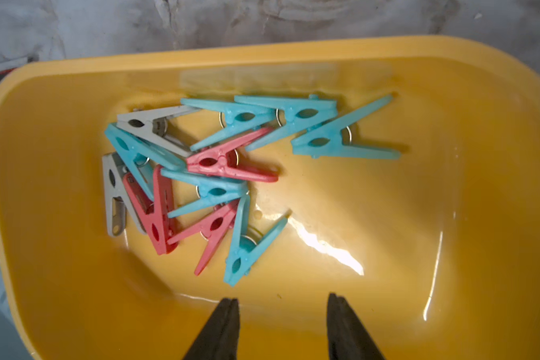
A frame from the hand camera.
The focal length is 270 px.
In 'from the camera, the teal clothespin at x=319, y=142 is on the ___ of the grey clothespin at x=114, y=170', which option is correct, left or right?
A) right
B) left
A) right
Suppose the planner flips the frame vertically. Which side, left or right, holds the grey clothespin at x=114, y=170?
A) right
B) left
B) left
As a shutter curtain closes across the frame starting from the left, which is hidden last, the teal clothespin at x=319, y=142 or the red clothespin at x=210, y=162?
A) the teal clothespin
B) the red clothespin
A) the teal clothespin
